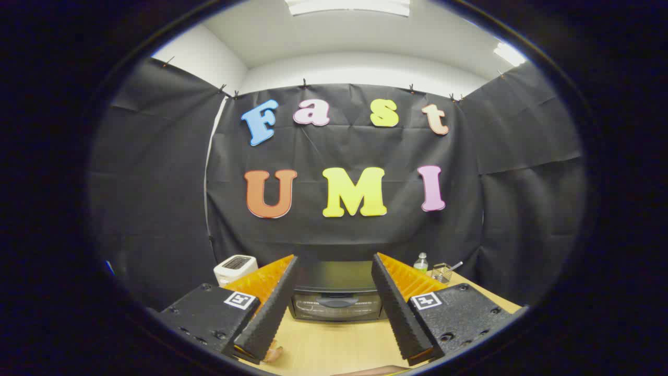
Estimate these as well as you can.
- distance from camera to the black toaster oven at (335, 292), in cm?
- Around 36.3 cm.
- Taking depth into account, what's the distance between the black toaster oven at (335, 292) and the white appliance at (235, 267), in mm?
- Around 404 mm.
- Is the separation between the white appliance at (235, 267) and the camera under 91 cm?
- Yes.
